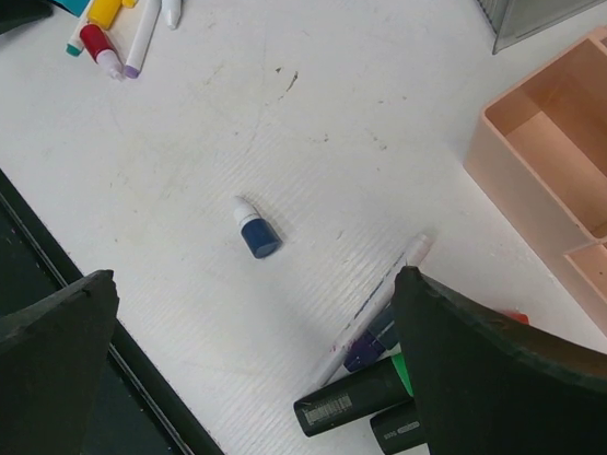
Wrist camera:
**Question:** In a top-bottom mirrored copy of this photo, which side shows the peach file rack located at (593, 159), right or left?
**Answer:** right

**Question:** Using top-left origin pixel coordinates, which of the small blue cap located at (261, 238) or the white pen located at (336, 348) has the minimum vertical coordinate?
**Answer:** the small blue cap

